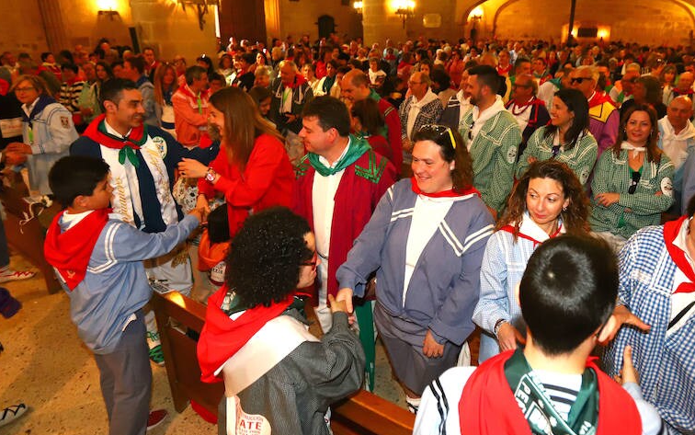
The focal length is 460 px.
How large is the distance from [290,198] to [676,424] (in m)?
2.48

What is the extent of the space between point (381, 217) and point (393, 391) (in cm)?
150

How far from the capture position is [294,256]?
1636 mm

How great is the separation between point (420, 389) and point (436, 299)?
57cm

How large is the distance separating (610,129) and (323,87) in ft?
15.5

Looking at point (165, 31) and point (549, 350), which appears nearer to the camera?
point (549, 350)

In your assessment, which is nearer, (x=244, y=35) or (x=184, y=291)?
(x=184, y=291)

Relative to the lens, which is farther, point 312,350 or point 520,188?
point 520,188

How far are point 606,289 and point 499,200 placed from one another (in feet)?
9.12

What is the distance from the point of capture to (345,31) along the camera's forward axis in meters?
23.3

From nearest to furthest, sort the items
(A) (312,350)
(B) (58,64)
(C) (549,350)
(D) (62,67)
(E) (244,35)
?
1. (C) (549,350)
2. (A) (312,350)
3. (D) (62,67)
4. (B) (58,64)
5. (E) (244,35)

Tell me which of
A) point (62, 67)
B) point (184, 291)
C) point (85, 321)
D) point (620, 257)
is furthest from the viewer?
point (62, 67)

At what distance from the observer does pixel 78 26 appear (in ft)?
46.8

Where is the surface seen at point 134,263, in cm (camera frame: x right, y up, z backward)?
(-112, -24, -251)

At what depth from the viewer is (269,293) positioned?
157cm

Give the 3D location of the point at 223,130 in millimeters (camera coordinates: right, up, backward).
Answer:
(-834, 592, -3189)

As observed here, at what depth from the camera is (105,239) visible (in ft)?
7.48

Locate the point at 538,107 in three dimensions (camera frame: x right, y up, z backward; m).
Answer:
(2.06, 1.19, -4.89)

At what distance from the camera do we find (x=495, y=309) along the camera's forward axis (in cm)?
207

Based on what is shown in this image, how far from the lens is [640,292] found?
1.85 meters

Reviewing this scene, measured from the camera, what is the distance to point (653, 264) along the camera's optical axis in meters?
1.83

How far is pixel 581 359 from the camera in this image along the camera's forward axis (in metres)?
1.07

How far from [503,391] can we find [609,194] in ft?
8.08
